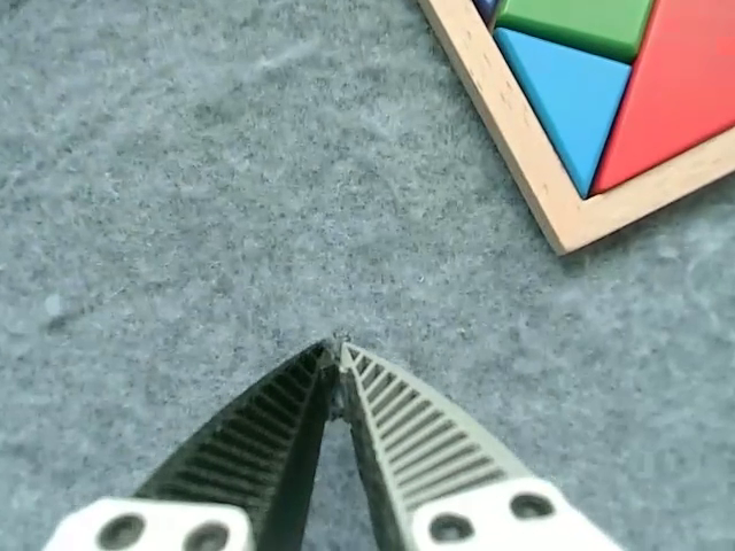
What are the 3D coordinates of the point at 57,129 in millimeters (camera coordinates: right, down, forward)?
(-87, -41, 147)

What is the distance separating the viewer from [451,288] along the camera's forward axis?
0.444 ft

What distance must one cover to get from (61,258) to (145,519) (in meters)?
0.097

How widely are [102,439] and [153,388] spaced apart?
1.9 centimetres

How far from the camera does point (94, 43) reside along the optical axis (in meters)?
0.148

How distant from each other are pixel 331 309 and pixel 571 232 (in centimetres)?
6.3

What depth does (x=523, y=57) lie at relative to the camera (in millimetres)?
129

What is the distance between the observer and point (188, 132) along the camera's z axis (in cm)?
14.4

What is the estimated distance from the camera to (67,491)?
13.9 cm

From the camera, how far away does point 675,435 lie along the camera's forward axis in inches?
5.04

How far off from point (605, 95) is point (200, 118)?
10.5 centimetres

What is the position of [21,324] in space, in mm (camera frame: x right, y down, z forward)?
(-95, 13, 143)

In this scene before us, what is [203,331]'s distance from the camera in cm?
13.9

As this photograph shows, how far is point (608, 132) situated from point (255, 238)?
0.304 ft

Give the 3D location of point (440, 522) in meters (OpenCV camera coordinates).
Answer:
(0.010, 0.035, 0.073)

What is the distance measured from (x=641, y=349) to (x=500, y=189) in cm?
5.3

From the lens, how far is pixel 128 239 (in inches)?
5.62

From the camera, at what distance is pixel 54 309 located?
0.143 m
